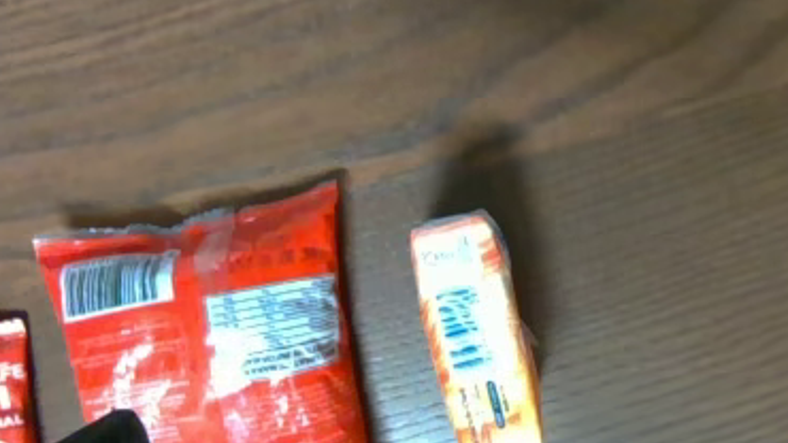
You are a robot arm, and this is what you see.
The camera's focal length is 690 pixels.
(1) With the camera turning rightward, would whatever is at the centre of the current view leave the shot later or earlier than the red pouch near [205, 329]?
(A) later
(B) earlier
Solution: A
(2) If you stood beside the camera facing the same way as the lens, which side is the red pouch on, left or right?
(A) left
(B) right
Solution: A
